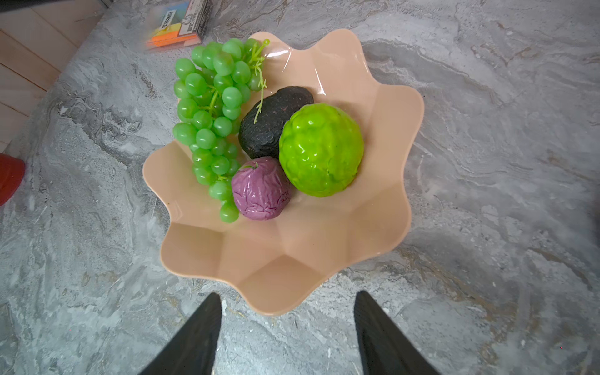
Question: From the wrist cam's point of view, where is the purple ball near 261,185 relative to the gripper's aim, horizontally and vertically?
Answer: Move 1.9 centimeters left and 0.4 centimeters up to align with the purple ball near 261,185.

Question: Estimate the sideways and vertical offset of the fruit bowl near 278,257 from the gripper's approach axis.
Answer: To center the fruit bowl near 278,257 on the tool axis, the gripper moves 0.5 centimeters left and 5.2 centimeters down.

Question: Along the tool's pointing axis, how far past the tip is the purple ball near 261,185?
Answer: About 10.1 centimeters.

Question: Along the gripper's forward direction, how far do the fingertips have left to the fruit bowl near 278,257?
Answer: About 7.8 centimeters, forward only.

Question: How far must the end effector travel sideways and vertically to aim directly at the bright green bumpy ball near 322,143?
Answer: Adjust 3.0 centimeters right and 4.0 centimeters up.

